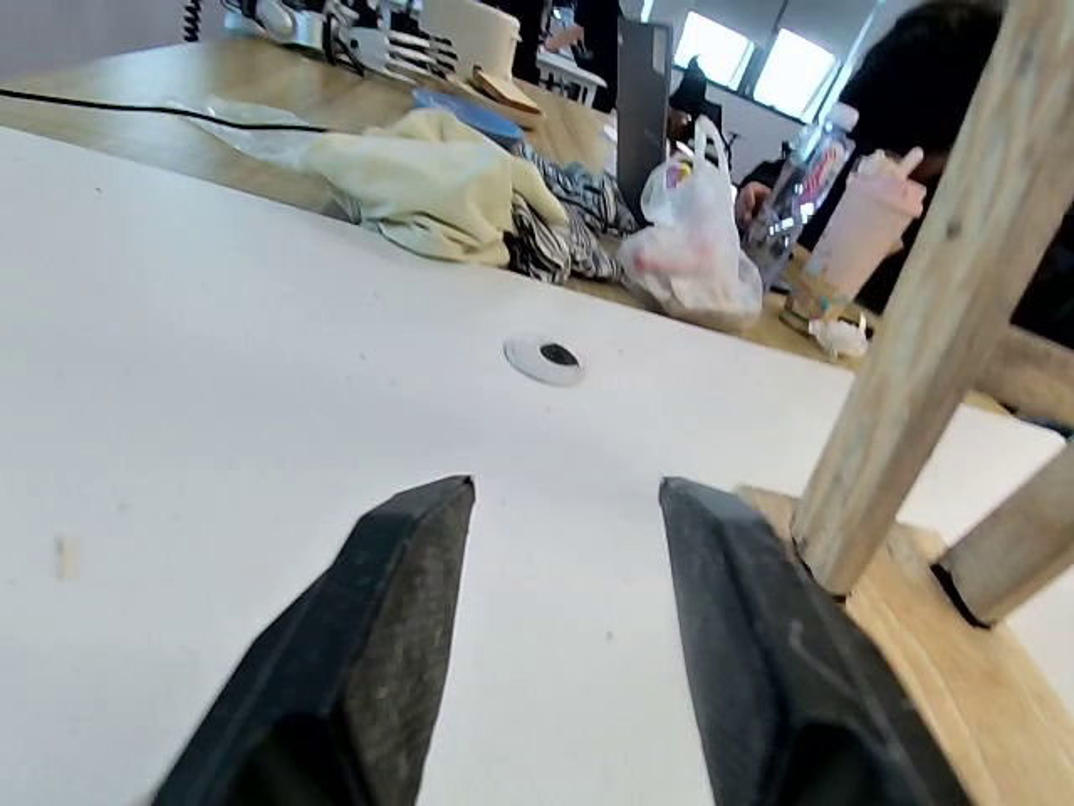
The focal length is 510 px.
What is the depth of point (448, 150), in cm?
41.1
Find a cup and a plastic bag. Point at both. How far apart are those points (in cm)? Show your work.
Cup: at (881, 202), depth ≈ 59.5 cm
Plastic bag: at (683, 261), depth ≈ 53.0 cm
Gap in the image plane ≈ 26.4 cm
Depth gap = 59.5 − 53.0 = 6.5 cm
Distance = √(gap in the image plane² + depth gap²) = √(26.4² + 6.5²) = 27.2 cm
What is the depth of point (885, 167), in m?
0.587
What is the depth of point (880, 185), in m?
0.591
